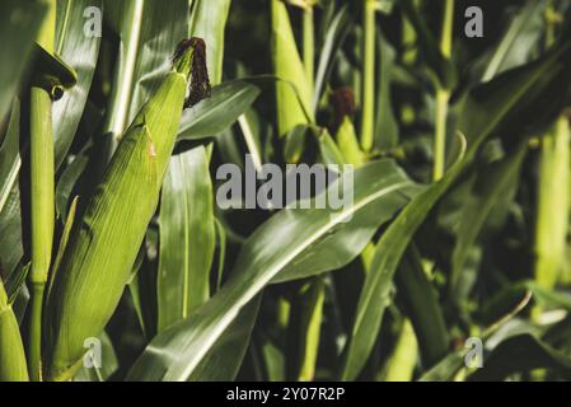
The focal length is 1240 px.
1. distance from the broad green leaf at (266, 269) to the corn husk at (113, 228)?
0.183 m.
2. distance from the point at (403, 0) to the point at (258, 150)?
0.212 m.
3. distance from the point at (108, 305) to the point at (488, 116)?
0.447 m.
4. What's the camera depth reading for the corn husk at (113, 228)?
0.884 m.
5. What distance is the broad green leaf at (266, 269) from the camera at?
1.029 m.
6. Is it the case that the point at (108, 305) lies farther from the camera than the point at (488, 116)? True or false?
False.
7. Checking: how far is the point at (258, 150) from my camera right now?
1.130 m.
